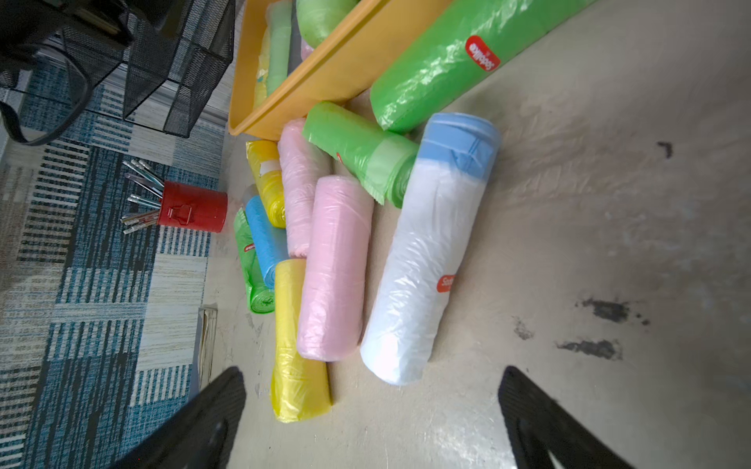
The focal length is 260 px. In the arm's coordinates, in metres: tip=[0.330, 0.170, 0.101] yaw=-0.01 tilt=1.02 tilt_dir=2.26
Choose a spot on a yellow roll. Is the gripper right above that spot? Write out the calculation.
Yellow roll: pixel (301, 399)
Where the gripper would land: (483, 352)
Gap right in the picture ≈ -0.149 m
Gap up in the picture ≈ -0.050 m
Picture right, in the arm's axes = (cos(yaw), sin(yaw)) = (cos(-0.01), sin(-0.01)) = (1.000, -0.010)
Picture up, in the arm's axes = (-sin(yaw), cos(yaw)) = (0.010, 1.000)
Move = gap right × picture right + gap up × picture up = -0.149 × (1.000, -0.010) + (-0.050) × (0.010, 1.000) = (-0.149, -0.049) m
Target = tip + move = (0.330, 0.170) + (-0.149, -0.049) = (0.181, 0.121) m
Distance to move = √((-0.149)² + (-0.049)²) = 0.157 m
Lined up (within 0.02 m)? 0.157 ≥ 0.02, so no
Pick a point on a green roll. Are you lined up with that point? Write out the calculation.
Green roll: pixel (481, 31)
Where the gripper would land: (483, 352)
Gap right in the picture ≈ 0.032 m
Gap up in the picture ≈ 0.162 m
Picture right, in the arm's axes = (cos(yaw), sin(yaw)) = (cos(-0.01), sin(-0.01)) = (1.000, -0.010)
Picture up, in the arm's axes = (-sin(yaw), cos(yaw)) = (0.010, 1.000)
Move = gap right × picture right + gap up × picture up = 0.032 × (1.000, -0.010) + 0.162 × (0.010, 1.000) = (0.034, 0.162) m
Target = tip + move = (0.330, 0.170) + (0.034, 0.162) = (0.364, 0.332) m
Distance to move = √(0.034² + 0.162²) = 0.166 m
Lined up (within 0.02 m)? 0.166 ≥ 0.02, so no
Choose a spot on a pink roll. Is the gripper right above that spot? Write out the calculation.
Pink roll: pixel (329, 328)
Where the gripper would land: (483, 352)
Gap right in the picture ≈ -0.102 m
Gap up in the picture ≈ 0.008 m
Picture right, in the arm's axes = (cos(yaw), sin(yaw)) = (cos(-0.01), sin(-0.01)) = (1.000, -0.010)
Picture up, in the arm's axes = (-sin(yaw), cos(yaw)) = (0.010, 1.000)
Move = gap right × picture right + gap up × picture up = -0.102 × (1.000, -0.010) + 0.008 × (0.010, 1.000) = (-0.102, 0.009) m
Target = tip + move = (0.330, 0.170) + (-0.102, 0.009) = (0.228, 0.179) m
Distance to move = √((-0.102)² + 0.009²) = 0.102 m
Lined up (within 0.02 m)? 0.102 ≥ 0.02, so no
